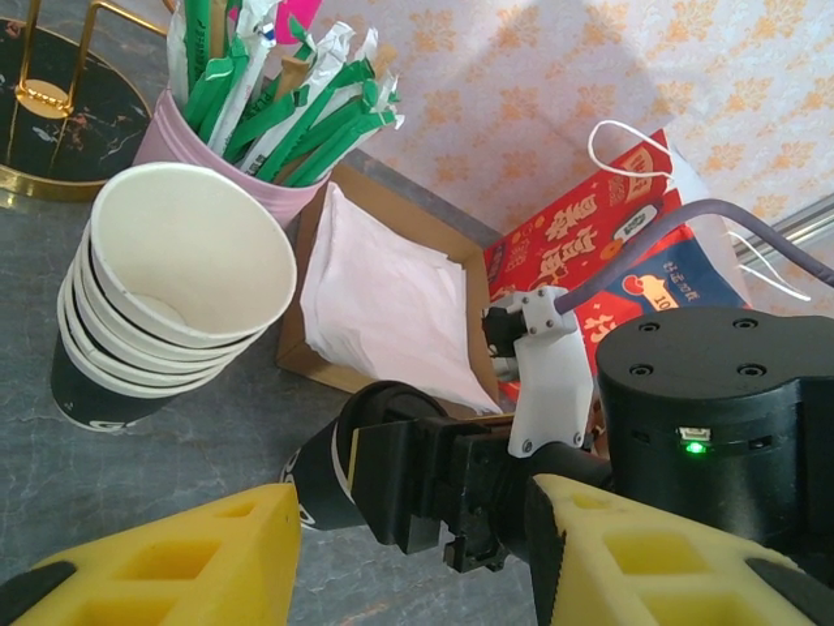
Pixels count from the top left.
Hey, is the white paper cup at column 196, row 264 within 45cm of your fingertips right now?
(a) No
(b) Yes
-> (b) Yes
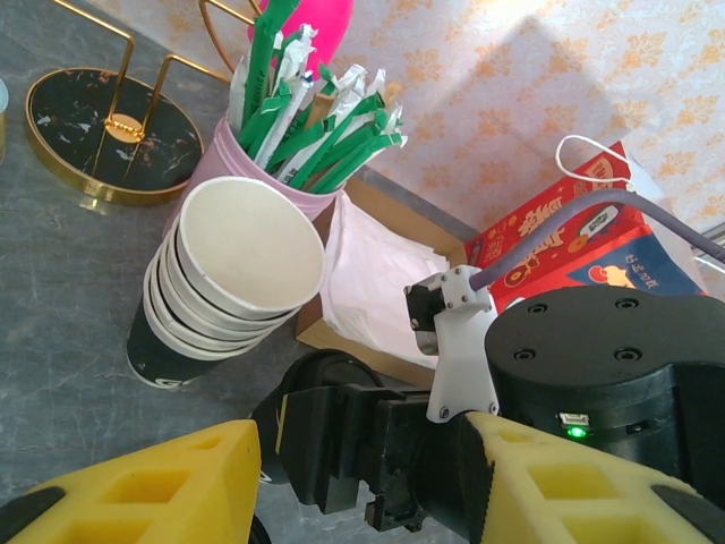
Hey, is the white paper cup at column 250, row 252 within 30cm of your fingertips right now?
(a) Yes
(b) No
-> (a) Yes
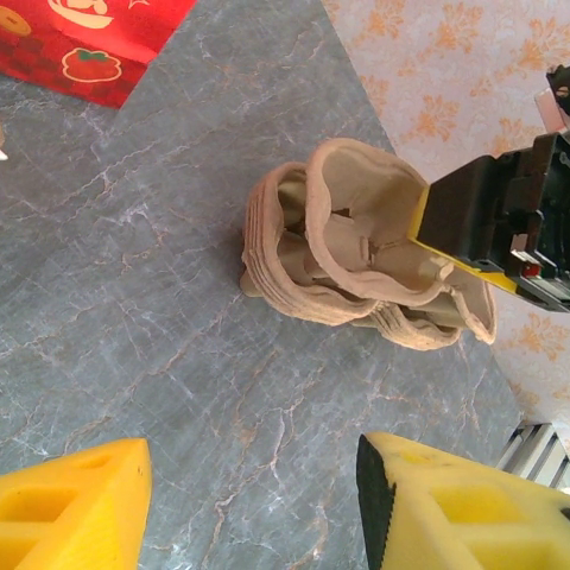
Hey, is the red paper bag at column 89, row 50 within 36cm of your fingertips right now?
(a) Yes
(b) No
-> (a) Yes
